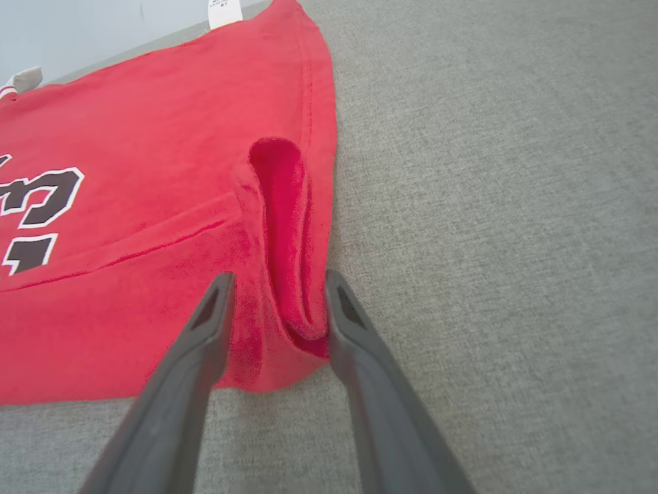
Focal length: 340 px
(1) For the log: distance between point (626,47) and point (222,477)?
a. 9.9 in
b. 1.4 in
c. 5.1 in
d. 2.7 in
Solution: a
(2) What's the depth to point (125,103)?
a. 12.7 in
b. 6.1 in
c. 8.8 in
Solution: c
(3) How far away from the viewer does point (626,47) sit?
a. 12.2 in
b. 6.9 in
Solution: b
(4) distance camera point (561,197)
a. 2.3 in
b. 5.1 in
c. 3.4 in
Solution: b
